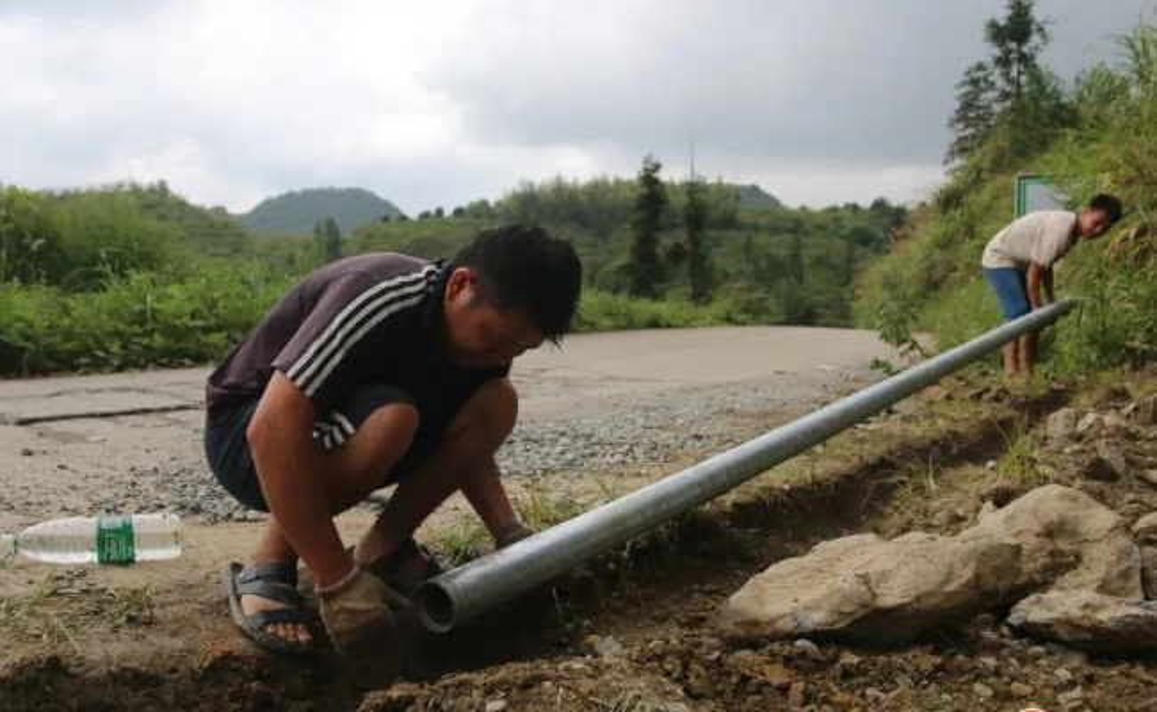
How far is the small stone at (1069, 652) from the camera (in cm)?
208.6
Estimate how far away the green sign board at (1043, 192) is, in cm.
714.1
